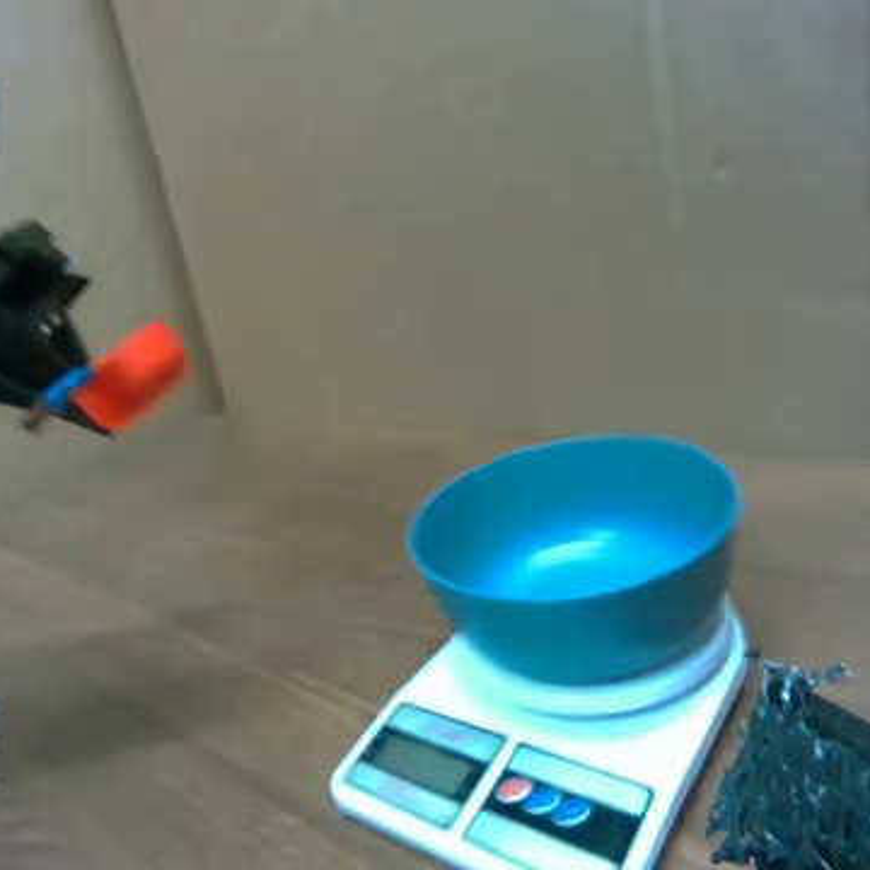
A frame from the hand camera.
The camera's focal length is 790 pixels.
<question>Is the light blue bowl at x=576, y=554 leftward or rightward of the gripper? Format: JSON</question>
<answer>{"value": "right"}</answer>
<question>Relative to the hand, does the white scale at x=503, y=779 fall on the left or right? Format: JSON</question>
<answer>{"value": "right"}</answer>
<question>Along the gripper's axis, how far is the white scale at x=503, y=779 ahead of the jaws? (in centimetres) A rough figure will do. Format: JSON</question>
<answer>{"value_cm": 19}</answer>
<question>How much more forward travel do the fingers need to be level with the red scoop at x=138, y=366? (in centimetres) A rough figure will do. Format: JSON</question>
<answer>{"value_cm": 30}</answer>
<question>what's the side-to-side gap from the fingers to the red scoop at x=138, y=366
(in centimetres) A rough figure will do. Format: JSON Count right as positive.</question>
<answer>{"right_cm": -12}</answer>
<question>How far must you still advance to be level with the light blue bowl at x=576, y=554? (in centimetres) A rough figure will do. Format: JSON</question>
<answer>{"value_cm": 33}</answer>
